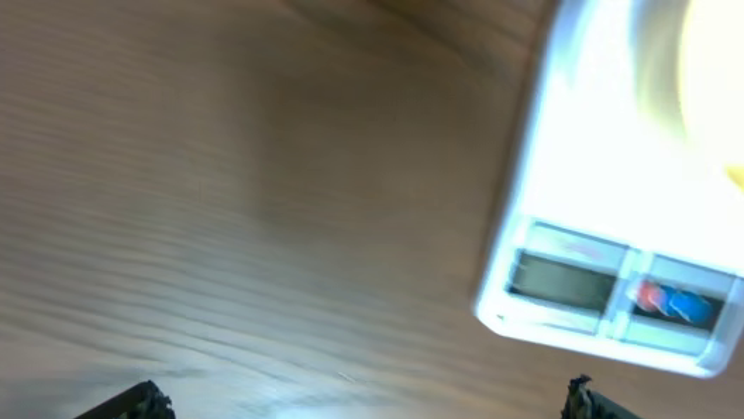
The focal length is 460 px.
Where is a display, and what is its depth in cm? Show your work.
Pixel: (553, 281)
Edges: (557, 302), (566, 263)
Size in the image = √((566 − 557)² + (302 − 263)²) = 40 px
True size ≈ 2.1 cm
Distance = focal length × true size / size in the image = 460 × 2.1 / 40 = 24.1 cm
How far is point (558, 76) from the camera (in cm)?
22.1
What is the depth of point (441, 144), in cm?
23.9
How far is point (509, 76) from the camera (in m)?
0.241
